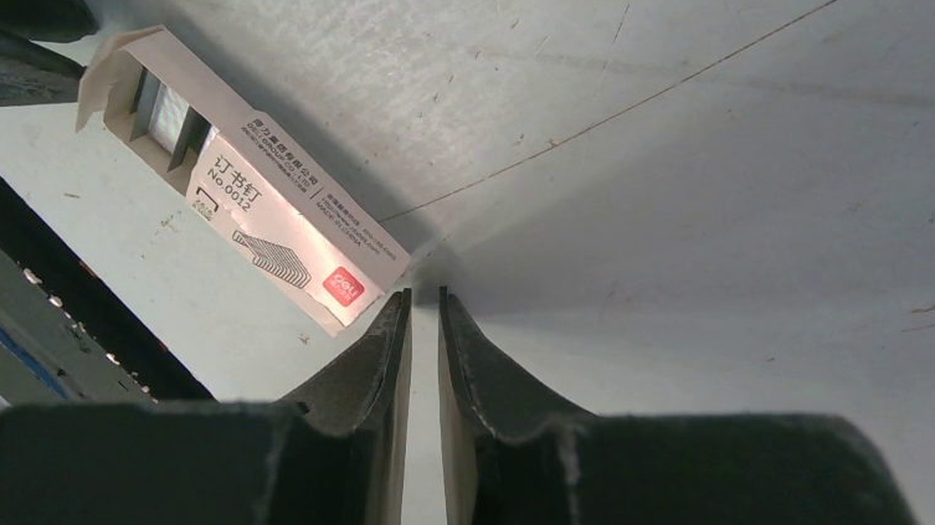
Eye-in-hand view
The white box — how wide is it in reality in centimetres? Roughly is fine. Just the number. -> 3
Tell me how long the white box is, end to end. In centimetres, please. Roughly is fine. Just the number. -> 9
